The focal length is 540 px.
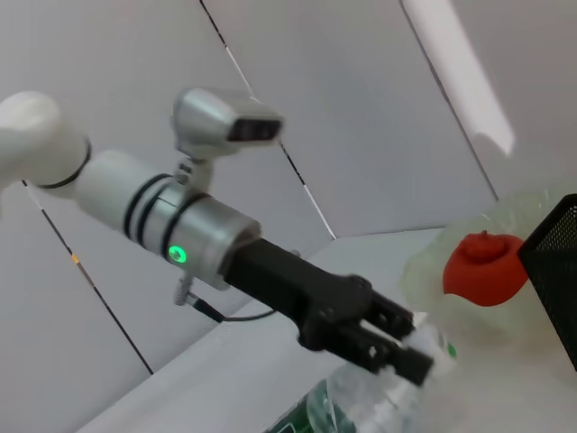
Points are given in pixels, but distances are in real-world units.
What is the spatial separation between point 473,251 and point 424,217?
31.2 cm

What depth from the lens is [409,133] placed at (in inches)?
29.02

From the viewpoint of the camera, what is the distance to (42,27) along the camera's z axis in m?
0.836

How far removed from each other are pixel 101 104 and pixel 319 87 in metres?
0.346

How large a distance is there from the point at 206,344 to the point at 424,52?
1.761ft

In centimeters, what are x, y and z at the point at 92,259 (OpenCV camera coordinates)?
(-31.7, 6.5, 86.2)

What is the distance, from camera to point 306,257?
1.018m

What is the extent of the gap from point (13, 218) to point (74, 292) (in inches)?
5.57

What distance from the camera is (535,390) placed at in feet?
1.255

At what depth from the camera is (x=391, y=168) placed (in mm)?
806

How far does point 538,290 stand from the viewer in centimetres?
33.6

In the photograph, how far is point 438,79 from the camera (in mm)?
655

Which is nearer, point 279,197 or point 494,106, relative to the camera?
point 494,106

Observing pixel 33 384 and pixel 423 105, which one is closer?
pixel 423 105

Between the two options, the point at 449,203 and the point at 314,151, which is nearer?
the point at 449,203

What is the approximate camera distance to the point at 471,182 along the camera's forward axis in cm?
70.2

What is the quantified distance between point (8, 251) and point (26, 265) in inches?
1.28

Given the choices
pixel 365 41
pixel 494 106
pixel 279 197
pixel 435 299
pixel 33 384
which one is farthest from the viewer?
pixel 279 197

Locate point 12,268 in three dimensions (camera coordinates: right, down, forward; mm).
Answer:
(-416, 74, 812)

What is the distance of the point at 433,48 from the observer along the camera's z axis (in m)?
0.634

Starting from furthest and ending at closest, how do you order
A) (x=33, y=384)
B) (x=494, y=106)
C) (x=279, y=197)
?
(x=279, y=197) > (x=33, y=384) > (x=494, y=106)

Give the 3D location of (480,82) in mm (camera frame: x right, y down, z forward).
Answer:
(206, -150, 610)

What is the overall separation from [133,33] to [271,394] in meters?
0.623
